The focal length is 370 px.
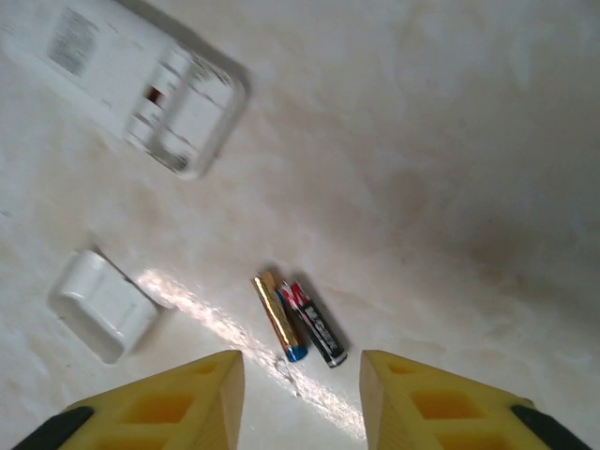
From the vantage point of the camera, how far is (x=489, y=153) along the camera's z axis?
0.151 metres

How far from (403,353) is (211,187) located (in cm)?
11.8

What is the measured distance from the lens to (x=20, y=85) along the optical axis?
0.202 meters

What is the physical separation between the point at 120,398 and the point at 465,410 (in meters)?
0.063

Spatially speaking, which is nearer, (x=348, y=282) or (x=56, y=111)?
(x=348, y=282)

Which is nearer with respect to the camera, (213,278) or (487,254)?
(487,254)

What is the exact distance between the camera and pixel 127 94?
168mm

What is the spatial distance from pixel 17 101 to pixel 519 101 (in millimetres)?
254

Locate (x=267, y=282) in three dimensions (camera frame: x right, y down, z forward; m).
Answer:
(-0.015, 0.025, 0.170)

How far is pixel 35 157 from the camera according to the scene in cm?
20.2

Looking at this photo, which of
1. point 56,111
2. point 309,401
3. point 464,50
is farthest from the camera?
point 56,111

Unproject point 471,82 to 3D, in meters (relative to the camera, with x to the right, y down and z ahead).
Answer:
(0.071, -0.061, 0.152)

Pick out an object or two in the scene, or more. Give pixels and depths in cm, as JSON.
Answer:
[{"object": "batteries", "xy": [279, 318], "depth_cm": 16.5}]

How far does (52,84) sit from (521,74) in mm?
211

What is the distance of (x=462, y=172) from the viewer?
15.4 cm

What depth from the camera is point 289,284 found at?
0.168 metres

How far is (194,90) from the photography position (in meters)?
0.170

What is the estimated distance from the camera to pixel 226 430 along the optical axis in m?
0.075
